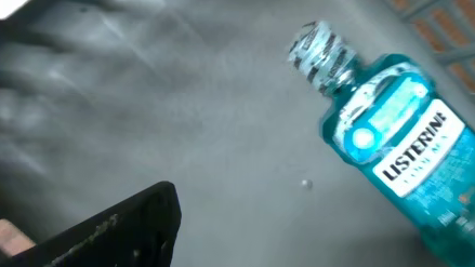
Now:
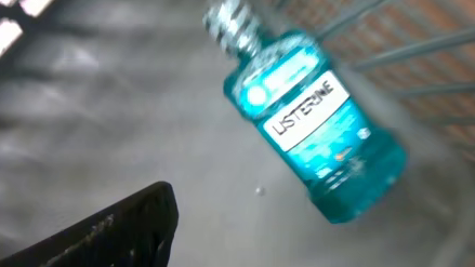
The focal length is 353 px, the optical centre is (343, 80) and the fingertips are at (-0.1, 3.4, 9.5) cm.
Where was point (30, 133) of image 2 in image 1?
[82, 62]
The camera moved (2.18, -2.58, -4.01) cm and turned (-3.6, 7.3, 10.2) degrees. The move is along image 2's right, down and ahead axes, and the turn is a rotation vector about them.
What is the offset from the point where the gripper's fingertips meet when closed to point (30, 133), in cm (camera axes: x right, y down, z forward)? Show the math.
Match in image 1: (82, 62)
Lens distortion: small
With the camera's turn undone = (82, 62) rotated by (3.6, -7.3, -10.2) degrees = (4, 93)
Parallax in y = 93 - 133 = -40 px
Pixels from centre = 93 - 80 = 13 px
Depth = (focal length · move down - pixels from centre · move ahead) / parallax = (353 · (-2.58) - 13 · (-4.01)) / (-40) = (-910.74 - (-52.13)) / (-40) = -858.61 / (-40) = 21.5 cm
Right of the camera ≈ -19.4 cm
Down from the camera ≈ 3.3 cm
Offset = (right, down, depth) - fingertips = (-19.4, 3.3, 21.5) - (-0.1, 3.4, 9.5) = (-19.3, -0.1, 12.0) cm
Is that point where the fingertips would close? no
